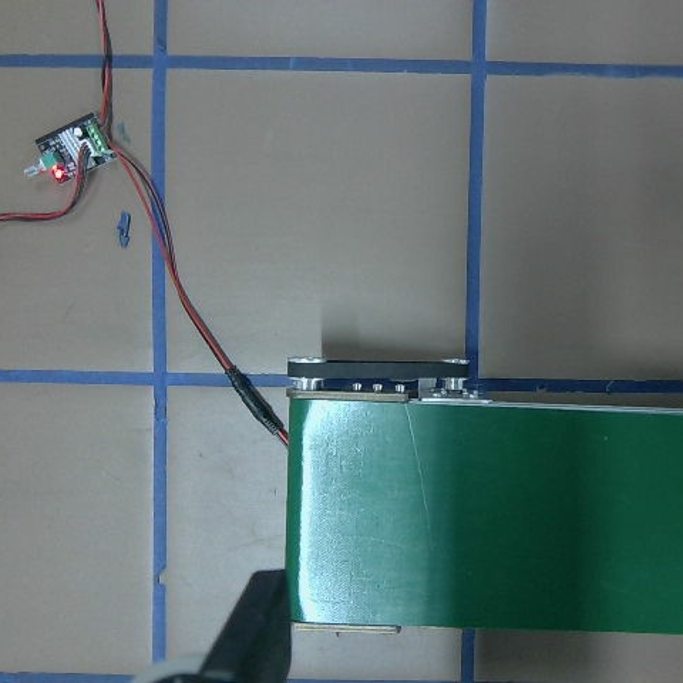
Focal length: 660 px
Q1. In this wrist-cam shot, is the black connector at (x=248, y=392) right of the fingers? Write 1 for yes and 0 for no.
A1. 0

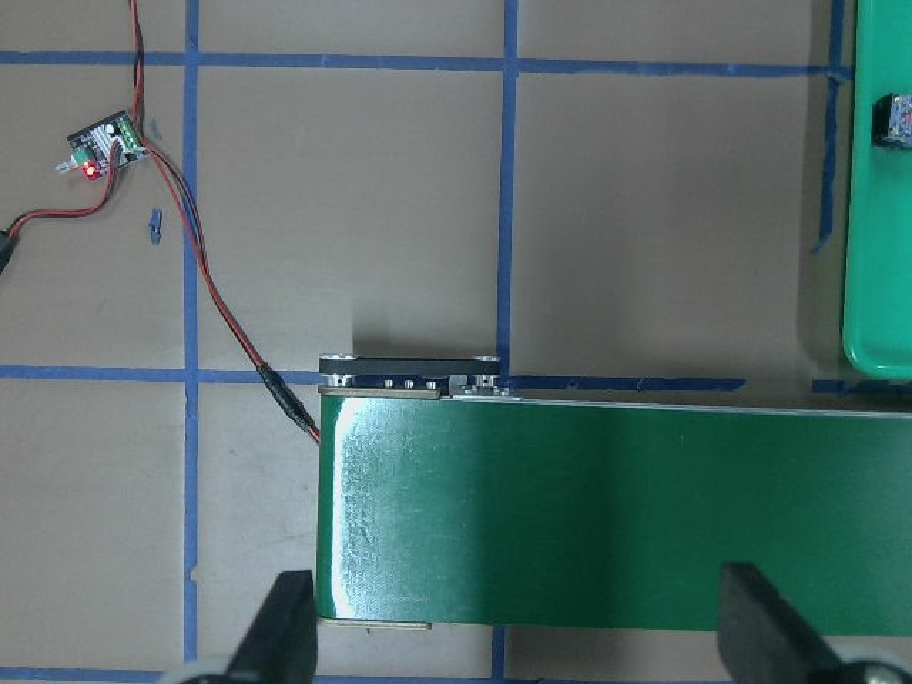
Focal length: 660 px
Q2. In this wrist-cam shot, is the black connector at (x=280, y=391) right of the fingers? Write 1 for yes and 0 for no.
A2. 0

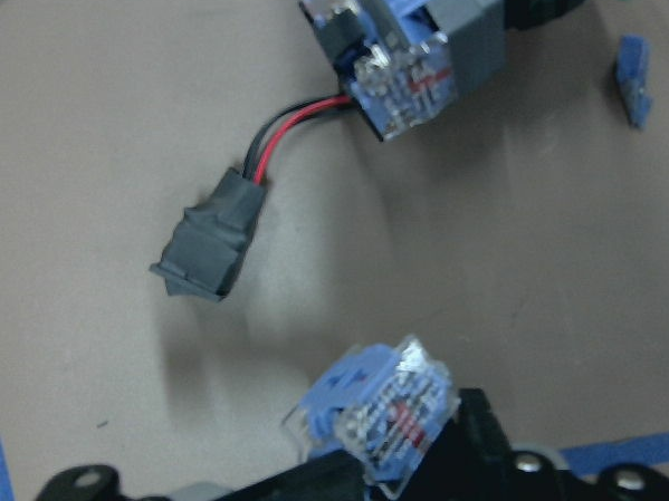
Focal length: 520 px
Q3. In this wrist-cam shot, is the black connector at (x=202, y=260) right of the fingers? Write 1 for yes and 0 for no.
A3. 0

